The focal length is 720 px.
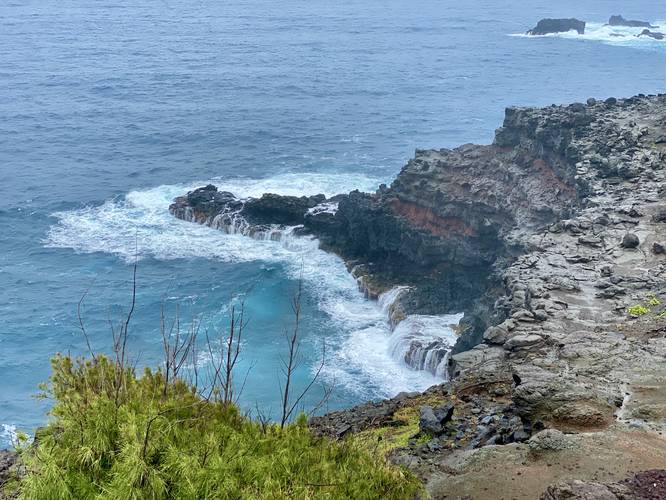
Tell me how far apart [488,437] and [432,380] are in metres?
27.8

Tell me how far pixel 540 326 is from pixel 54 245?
49389mm

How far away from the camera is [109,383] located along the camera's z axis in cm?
1570

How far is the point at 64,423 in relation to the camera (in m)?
14.2

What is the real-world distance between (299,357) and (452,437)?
2848 centimetres

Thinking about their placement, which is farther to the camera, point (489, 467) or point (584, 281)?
point (584, 281)

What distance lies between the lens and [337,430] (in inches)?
968

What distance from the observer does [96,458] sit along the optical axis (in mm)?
13422

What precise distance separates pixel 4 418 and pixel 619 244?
119ft

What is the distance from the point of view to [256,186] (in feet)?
247

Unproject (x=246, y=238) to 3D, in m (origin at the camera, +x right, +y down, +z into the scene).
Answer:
(-8.10, -1.08, 67.19)

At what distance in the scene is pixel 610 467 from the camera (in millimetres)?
16703

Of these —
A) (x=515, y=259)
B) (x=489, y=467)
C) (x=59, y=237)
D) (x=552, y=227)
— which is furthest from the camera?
(x=59, y=237)

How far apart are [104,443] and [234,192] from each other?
61664 millimetres

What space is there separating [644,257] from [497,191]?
2264 cm

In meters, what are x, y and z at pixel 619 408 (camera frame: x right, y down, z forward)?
(8.03, 4.44, 20.12)

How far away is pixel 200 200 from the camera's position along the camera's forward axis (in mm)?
70625

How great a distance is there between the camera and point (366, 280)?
2304 inches

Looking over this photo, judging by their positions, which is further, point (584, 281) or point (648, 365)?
point (584, 281)

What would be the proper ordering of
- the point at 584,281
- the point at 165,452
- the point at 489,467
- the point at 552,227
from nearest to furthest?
the point at 165,452 < the point at 489,467 < the point at 584,281 < the point at 552,227

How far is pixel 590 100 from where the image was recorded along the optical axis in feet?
192

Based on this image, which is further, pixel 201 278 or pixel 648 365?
pixel 201 278

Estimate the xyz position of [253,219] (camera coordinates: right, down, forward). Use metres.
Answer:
(-7.57, -2.90, 68.38)
